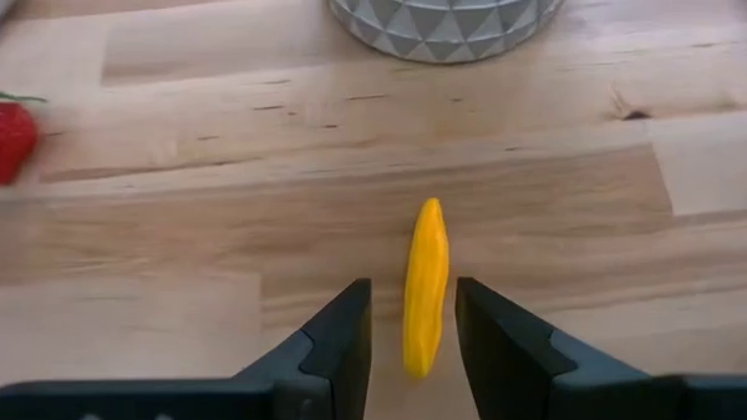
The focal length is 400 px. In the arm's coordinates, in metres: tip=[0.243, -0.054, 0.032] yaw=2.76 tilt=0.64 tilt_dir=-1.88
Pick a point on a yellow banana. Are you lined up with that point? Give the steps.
Yellow banana: at (427, 269)
Going straight down, the gripper lands at: (417, 305)
Offset right in the picture ≈ 0.005 m
Offset up in the picture ≈ 0.013 m
Picture right, in the arm's axes = (cos(yaw), sin(yaw)) = (cos(2.76), sin(2.76)) = (-0.928, 0.372)
Picture up, in the arm's axes = (-sin(yaw), cos(yaw)) = (-0.372, -0.928)
Move = offset right × picture right + offset up × picture up = 0.005 × (-0.928, 0.372) + 0.013 × (-0.372, -0.928) = (-0.009, -0.010) m
Target = tip + move = (0.243, -0.054) + (-0.009, -0.010) = (0.234, -0.064) m
Distance to move = √((-0.009)² + (-0.010)²) = 0.013 m
Lined up (within 0.02 m)? 0.013 < 0.02, so yes
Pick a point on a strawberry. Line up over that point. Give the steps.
Strawberry: at (6, 132)
Going straight down, the gripper lands at: (417, 305)
Offset right in the picture ≈ -0.165 m
Offset up in the picture ≈ 0.068 m
Picture right, in the arm's axes = (cos(yaw), sin(yaw)) = (cos(2.76), sin(2.76)) = (-0.928, 0.372)
Picture up, in the arm's axes = (-sin(yaw), cos(yaw)) = (-0.372, -0.928)
Move = offset right × picture right + offset up × picture up = -0.165 × (-0.928, 0.372) + 0.068 × (-0.372, -0.928) = (0.128, -0.124) m
Target = tip + move = (0.243, -0.054) + (0.128, -0.124) = (0.371, -0.178) m
Distance to move = √(0.128² + (-0.124)²) = 0.178 m
Lined up already (within 0.02 m)? 0.178 ≥ 0.02, so no
